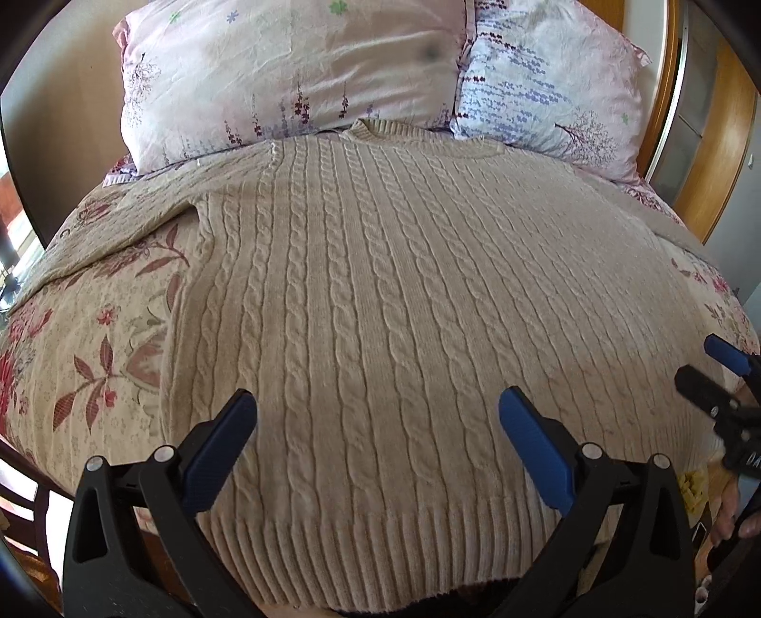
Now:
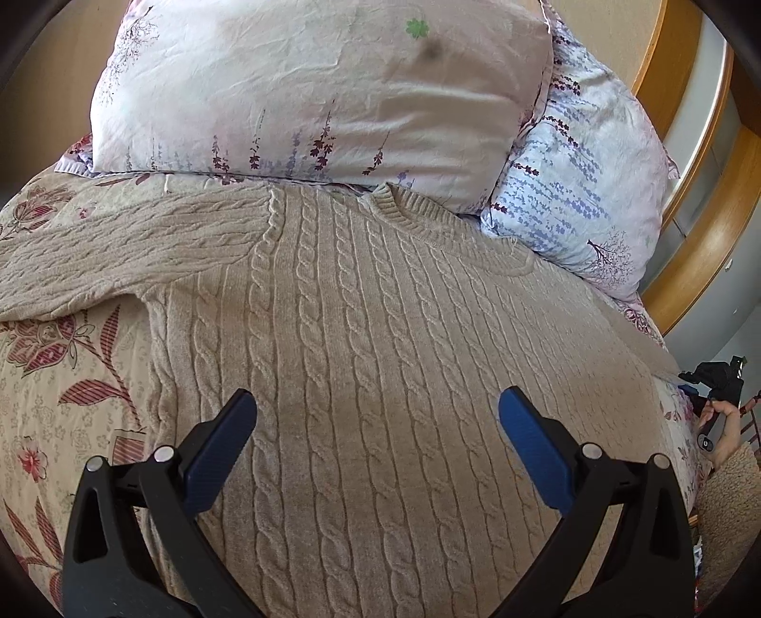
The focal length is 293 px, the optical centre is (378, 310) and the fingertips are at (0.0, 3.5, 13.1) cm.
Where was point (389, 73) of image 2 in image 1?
[329, 44]
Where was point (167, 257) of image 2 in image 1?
[210, 189]
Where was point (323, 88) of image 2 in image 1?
[288, 68]
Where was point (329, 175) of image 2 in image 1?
[315, 125]
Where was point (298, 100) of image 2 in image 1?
[274, 81]
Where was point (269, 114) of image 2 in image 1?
[258, 96]
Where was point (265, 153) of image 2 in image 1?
[263, 122]
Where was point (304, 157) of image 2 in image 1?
[292, 117]
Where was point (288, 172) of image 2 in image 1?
[285, 131]
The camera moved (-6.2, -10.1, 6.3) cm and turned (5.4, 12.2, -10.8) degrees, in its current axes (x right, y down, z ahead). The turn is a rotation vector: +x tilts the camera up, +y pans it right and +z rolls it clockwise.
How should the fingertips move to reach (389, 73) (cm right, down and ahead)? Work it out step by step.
Same point in image 1: (329, 44)
Lens distortion: large, but it mostly cancels out here
With the camera's turn undone = (329, 44) rotated by (-5.4, -12.2, 10.8) degrees = (316, 72)
Disparity in x = 316 - 389 = -73 px
Pixels from centre = 316 - 378 = -62 px
Depth = (focal length × move right - pixels from centre × move ahead) / disparity = (293 × (-6.2) - (-62) × 6.3) / (-73) = (-1816.6 - (-390.6)) / (-73) = -1426 / (-73) = 19.5 cm
Right of the camera ≈ 1.0 cm
Down from the camera ≈ -20.9 cm
Offset = (right, down, depth) - fingertips = (1.0, -20.9, 19.5) - (0.0, 3.5, 13.1) = (1.0, -24.4, 6.4) cm
Between the fingers? no
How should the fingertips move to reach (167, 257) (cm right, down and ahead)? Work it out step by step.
Same point in image 1: (210, 189)
Lens distortion: too large to triangulate
Depth by eye ≈ 14.4 cm
Right of the camera ≈ -13.0 cm
Down from the camera ≈ -3.2 cm
Offset = (right, down, depth) - fingertips = (-13.0, -3.2, 14.4) - (0.0, 3.5, 13.1) = (-13.0, -6.7, 1.3) cm
Between the fingers? no
